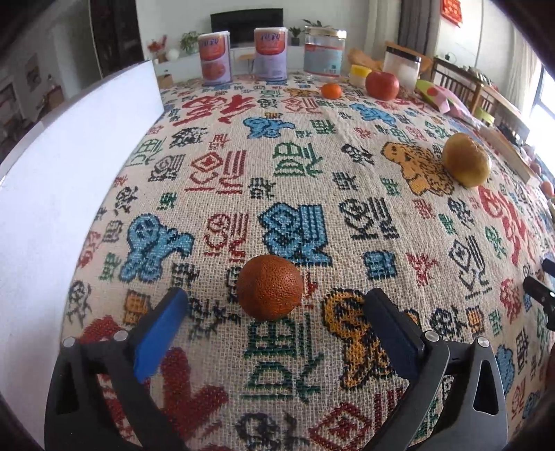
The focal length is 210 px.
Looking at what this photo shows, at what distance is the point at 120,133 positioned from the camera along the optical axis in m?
0.183

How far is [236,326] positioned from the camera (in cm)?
10.5

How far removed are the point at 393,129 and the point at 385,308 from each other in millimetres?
261

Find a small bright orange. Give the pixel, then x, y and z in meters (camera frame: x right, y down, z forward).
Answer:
(331, 91), at (0.092, -0.222, 0.284)

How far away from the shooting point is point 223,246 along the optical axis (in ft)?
0.442

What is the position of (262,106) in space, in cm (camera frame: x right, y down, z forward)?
(-1.8, -17.7, 27.1)

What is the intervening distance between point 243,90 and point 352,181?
0.934 feet

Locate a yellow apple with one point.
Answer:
(467,160)

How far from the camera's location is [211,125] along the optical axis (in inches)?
9.38

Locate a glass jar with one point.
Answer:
(324, 52)

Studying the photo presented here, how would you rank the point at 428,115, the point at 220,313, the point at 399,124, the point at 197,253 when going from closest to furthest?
the point at 220,313 < the point at 197,253 < the point at 399,124 < the point at 428,115

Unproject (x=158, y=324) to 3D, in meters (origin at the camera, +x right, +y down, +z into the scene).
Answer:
(-0.048, 0.039, 0.073)

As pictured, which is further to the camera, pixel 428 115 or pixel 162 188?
pixel 428 115

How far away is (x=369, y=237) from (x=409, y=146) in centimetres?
16.8

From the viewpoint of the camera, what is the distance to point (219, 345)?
0.098 metres

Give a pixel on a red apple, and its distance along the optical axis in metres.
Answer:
[382, 85], 0.294 metres

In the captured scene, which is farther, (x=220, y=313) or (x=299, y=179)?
(x=299, y=179)

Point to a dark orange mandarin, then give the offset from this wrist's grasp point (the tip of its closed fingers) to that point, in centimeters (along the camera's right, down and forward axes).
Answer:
(270,287), offset (-0.2, -1.0, -3.9)

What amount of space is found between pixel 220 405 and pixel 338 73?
521mm

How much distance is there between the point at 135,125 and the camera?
0.210 m

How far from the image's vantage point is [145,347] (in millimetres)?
60

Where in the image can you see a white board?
[62,194]

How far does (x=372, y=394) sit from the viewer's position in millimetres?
78
